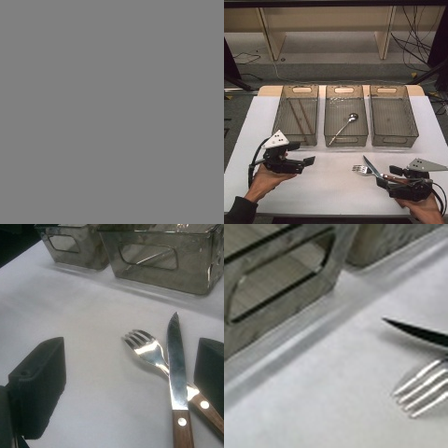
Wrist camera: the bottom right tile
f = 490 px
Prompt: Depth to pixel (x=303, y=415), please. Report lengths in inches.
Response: 10.0 inches

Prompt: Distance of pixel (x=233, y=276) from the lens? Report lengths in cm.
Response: 21.3 centimetres

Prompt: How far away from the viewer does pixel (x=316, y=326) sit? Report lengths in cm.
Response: 30.6 centimetres

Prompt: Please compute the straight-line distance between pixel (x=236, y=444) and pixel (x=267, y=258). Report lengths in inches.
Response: 3.5 inches

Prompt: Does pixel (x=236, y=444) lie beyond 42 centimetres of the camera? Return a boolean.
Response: False

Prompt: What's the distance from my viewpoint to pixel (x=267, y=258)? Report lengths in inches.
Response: 9.0 inches

